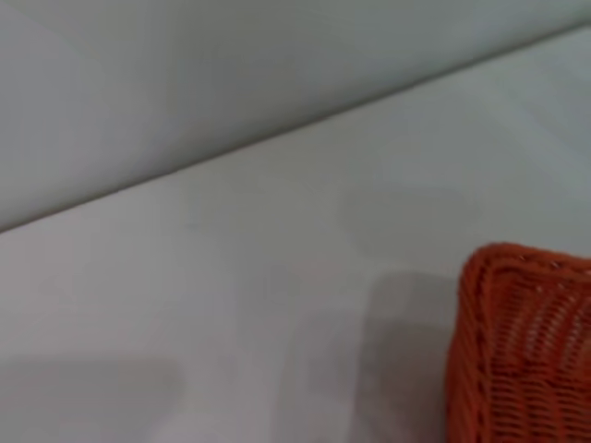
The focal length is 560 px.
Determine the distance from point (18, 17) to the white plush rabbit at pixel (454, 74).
I can't find the white plush rabbit in this picture.
Where in the image can you see a grey wall?
(185, 75)
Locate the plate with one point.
I don't see a plate.
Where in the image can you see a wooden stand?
There isn't a wooden stand in this view.
